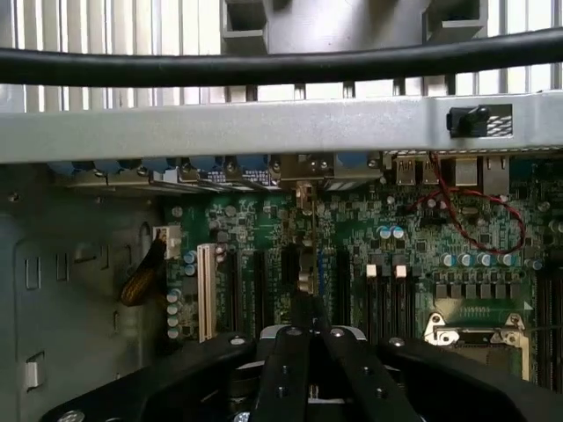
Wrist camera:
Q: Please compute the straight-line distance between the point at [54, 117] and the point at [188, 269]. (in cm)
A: About 16.8 cm.
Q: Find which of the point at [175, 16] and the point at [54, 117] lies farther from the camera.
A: The point at [175, 16].
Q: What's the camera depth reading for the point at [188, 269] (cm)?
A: About 26.2 cm.
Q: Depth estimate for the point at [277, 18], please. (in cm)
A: About 27.2 cm.
